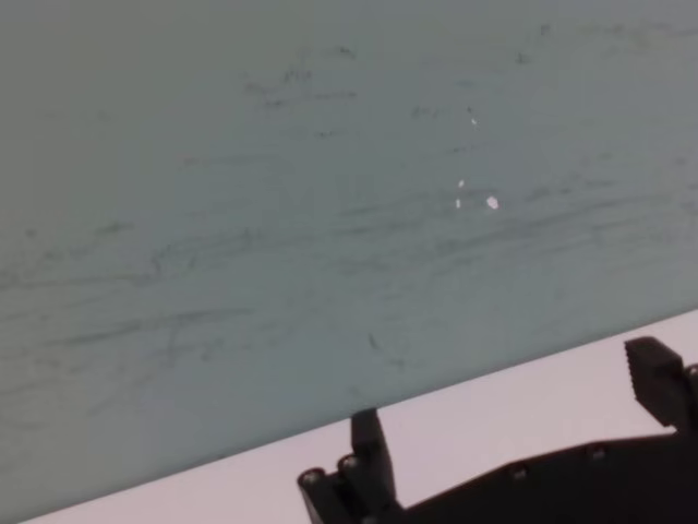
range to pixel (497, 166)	460 millimeters
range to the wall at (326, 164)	424 millimeters
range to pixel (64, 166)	379 millimeters
